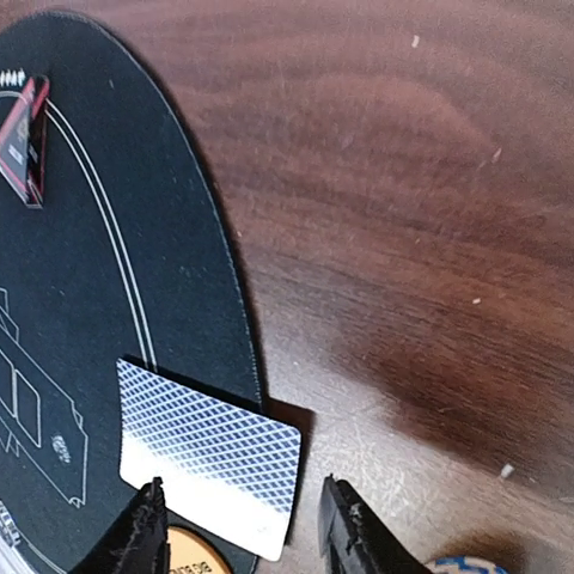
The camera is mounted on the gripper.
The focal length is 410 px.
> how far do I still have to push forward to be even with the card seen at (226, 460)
about 1.5 inches
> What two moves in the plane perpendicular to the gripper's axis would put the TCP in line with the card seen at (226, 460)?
left: 0.3 inches, down: 1.0 inches
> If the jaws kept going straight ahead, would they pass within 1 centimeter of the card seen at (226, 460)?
nope
